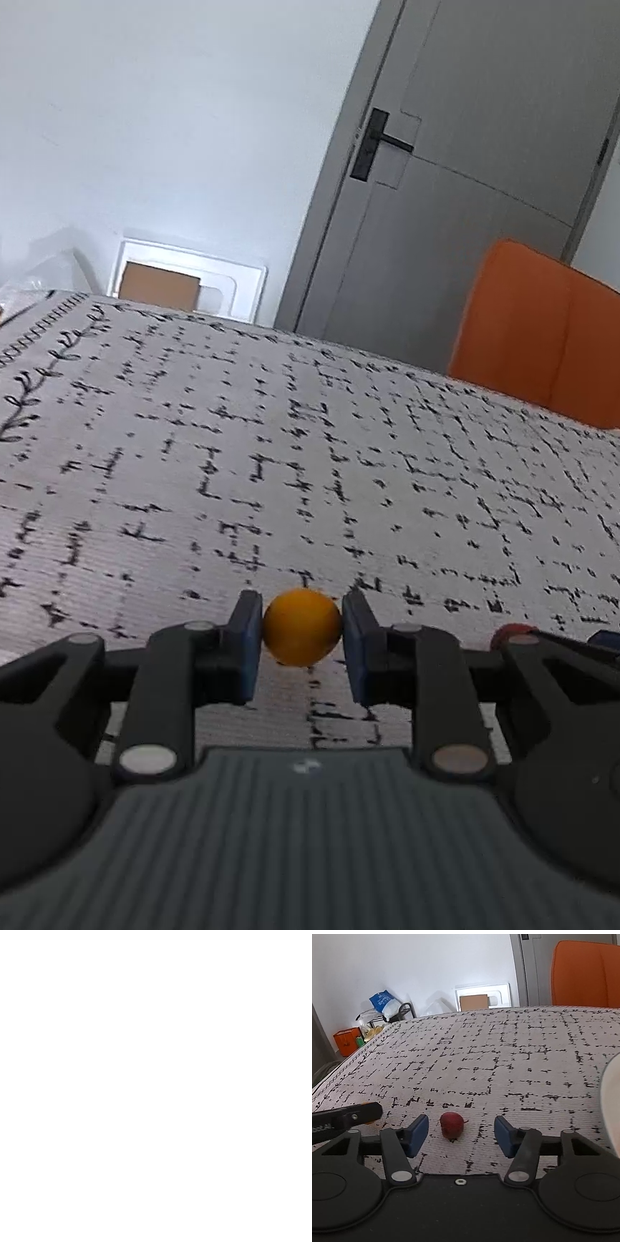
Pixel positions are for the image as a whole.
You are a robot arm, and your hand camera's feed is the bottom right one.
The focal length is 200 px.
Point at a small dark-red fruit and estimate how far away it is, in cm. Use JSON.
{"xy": [452, 1128], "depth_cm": 17.2}
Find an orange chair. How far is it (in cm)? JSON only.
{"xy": [607, 978], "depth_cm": 50.2}
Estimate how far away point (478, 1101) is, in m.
0.21
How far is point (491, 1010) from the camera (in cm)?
43.2
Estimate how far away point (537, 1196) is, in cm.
4.6
